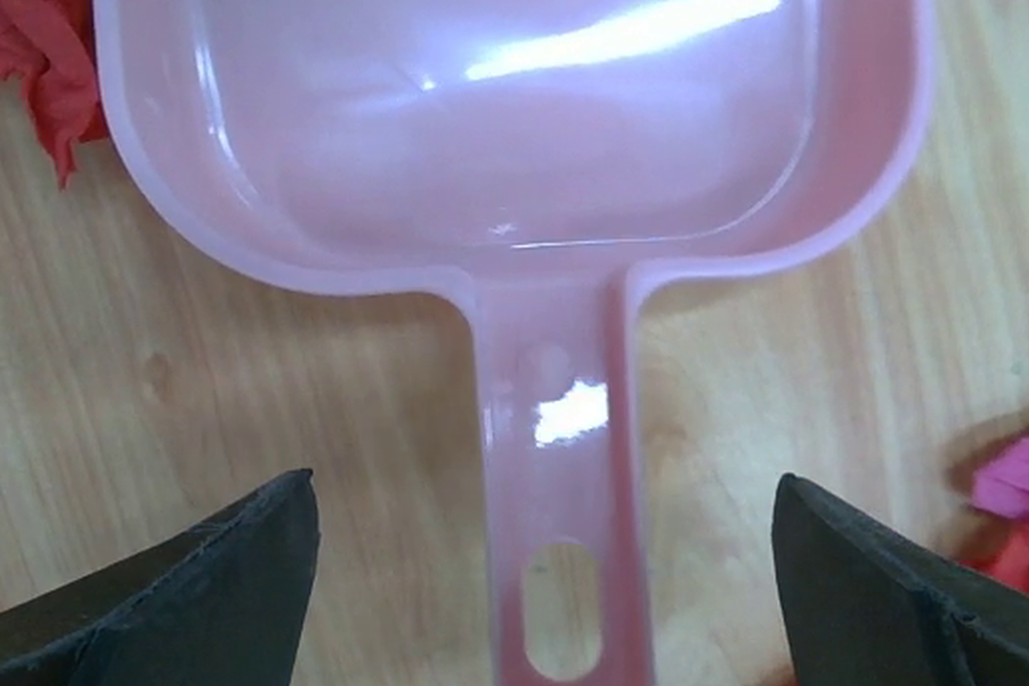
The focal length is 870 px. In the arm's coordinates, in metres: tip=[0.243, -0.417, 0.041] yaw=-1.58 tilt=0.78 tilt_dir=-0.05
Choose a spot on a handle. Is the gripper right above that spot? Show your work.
Handle: pixel (551, 330)
Where the gripper would land: (543, 494)
Error right in the picture ≈ 0.001 m
Error up in the picture ≈ 0.029 m
Picture right, in the arm's axes = (cos(yaw), sin(yaw)) = (cos(-1.58), sin(-1.58)) = (-0.009, -1.000)
Picture up, in the arm's axes = (-sin(yaw), cos(yaw)) = (1.000, -0.009)
Move = error right × picture right + error up × picture up = 0.001 × (-0.009, -1.000) + 0.029 × (1.000, -0.009) = (0.029, -0.001) m
Target = tip + move = (0.243, -0.417) + (0.029, -0.001) = (0.272, -0.418) m
Length of the move = √(0.029² + (-0.001)²) = 0.029 m
Lined up (within 0.02 m)? 0.029 ≥ 0.02, so no
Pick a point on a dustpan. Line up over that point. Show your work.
Dustpan: pixel (527, 114)
Where the gripper would land: (543, 494)
Error right in the picture ≈ -0.003 m
Error up in the picture ≈ 0.070 m
Picture right, in the arm's axes = (cos(yaw), sin(yaw)) = (cos(-1.58), sin(-1.58)) = (-0.009, -1.000)
Picture up, in the arm's axes = (-sin(yaw), cos(yaw)) = (1.000, -0.009)
Move = error right × picture right + error up × picture up = -0.003 × (-0.009, -1.000) + 0.070 × (1.000, -0.009) = (0.070, 0.002) m
Target = tip + move = (0.243, -0.417) + (0.070, 0.002) = (0.313, -0.415) m
Length of the move = √(0.070² + 0.002²) = 0.070 m
Already lined up (within 0.02 m)? 0.070 ≥ 0.02, so no
